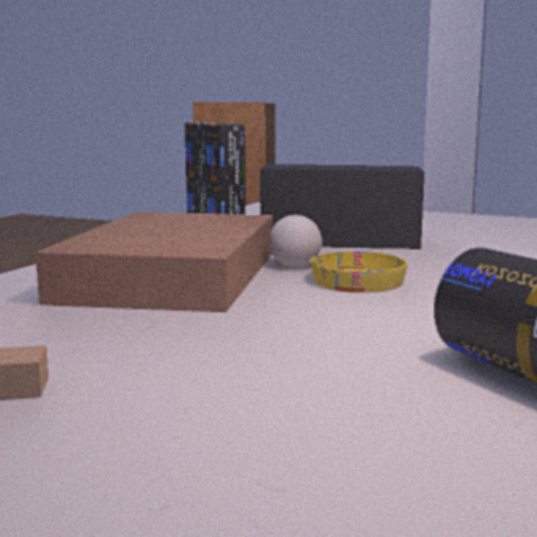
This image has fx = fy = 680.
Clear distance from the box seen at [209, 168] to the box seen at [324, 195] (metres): 0.026
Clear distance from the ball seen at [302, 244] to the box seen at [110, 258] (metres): 0.007
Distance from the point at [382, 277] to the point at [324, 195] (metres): 0.223
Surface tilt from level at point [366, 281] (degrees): 79
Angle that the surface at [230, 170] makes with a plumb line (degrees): 0
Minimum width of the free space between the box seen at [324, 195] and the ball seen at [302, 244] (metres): 0.083
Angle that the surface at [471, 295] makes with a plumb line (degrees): 23
